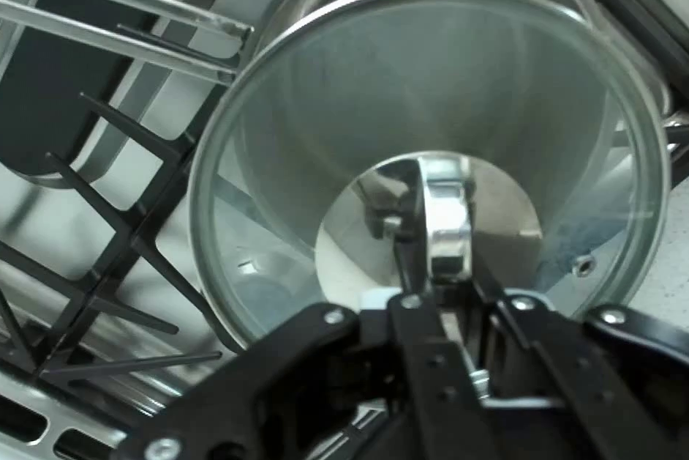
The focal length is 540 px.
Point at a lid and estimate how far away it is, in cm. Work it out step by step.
Pixel: (436, 65)
Endpoints: (192, 175), (663, 132)
Apparent size = √((663 - 192)² + (175 - 132)²) = 473 px
True size ≈ 16.1 cm
Distance = focal length · true size / apparent size = 540 · 16.1 / 473 = 18.4 cm
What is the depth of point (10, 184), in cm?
43.8
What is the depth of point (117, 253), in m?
0.406
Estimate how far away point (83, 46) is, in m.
0.371
